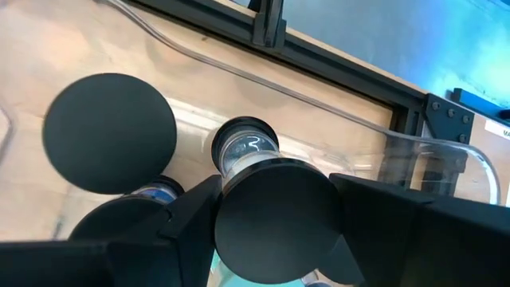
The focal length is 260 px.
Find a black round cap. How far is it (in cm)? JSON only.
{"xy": [110, 130], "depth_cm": 9.8}
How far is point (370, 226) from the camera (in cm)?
7.6
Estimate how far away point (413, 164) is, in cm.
24.4
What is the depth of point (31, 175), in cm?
17.7
